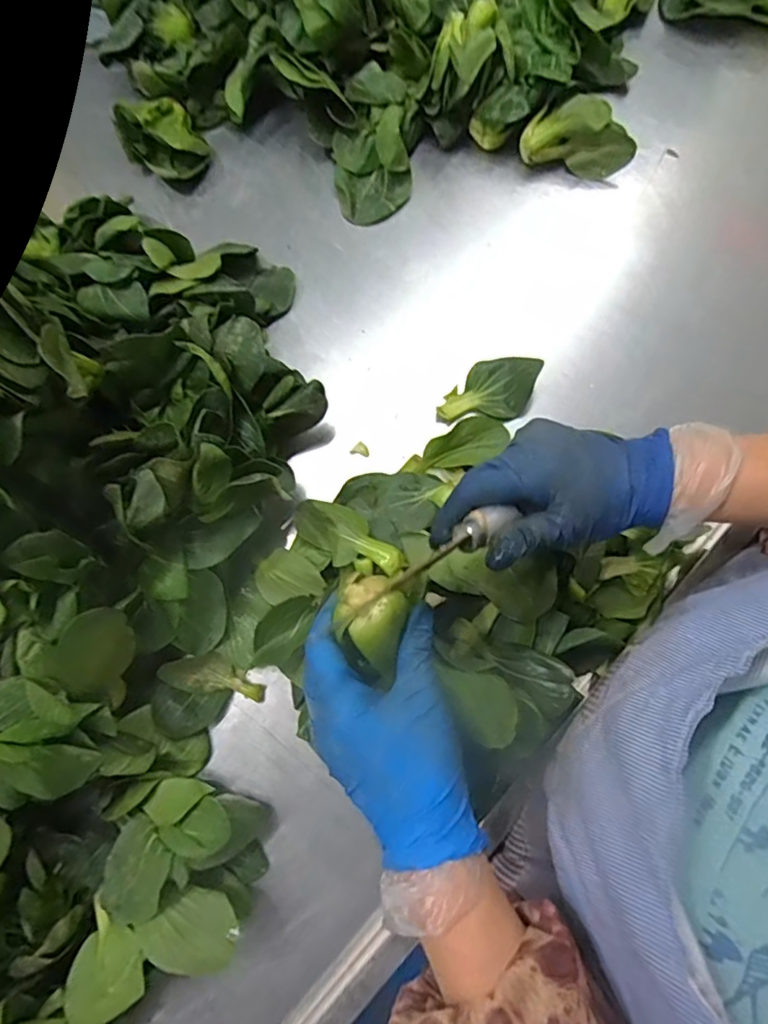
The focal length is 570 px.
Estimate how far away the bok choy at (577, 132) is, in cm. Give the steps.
Opposite edges: (518, 144), (636, 144)
True span ≈ 10.7 cm
Span in the image = 636 − 518 = 118 px
Depth = focal length × true span ÷ span in the image = 570 × 10.7 ÷ 118 = 51.7 cm
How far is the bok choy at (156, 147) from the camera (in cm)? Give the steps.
Opposite edges: (135, 101), (193, 187)
True span ≈ 9.5 cm
Span in the image = √((193 − 135)² + (187 − 101)²) = 104 px
Depth = focal length × true span ÷ span in the image = 570 × 9.5 ÷ 104 = 52.1 cm
